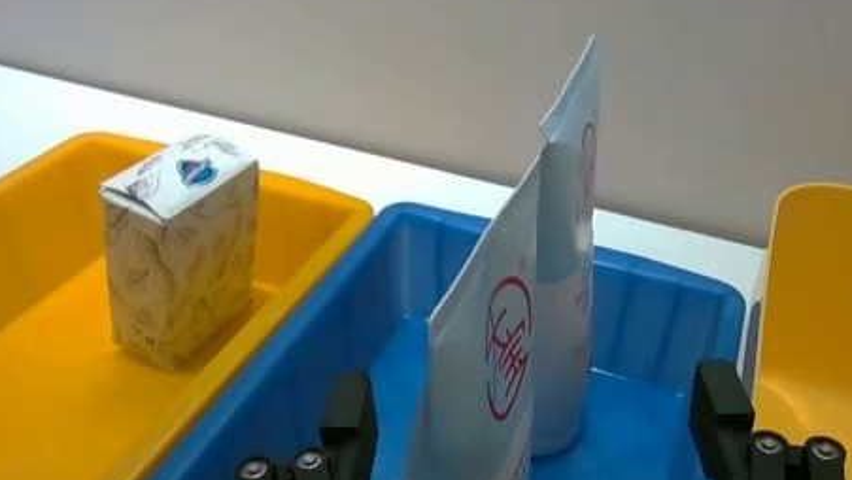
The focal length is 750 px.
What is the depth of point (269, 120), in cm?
56.3
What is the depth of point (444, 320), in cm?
14.5
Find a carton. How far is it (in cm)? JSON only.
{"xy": [180, 212], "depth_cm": 27.7}
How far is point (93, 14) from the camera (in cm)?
55.1
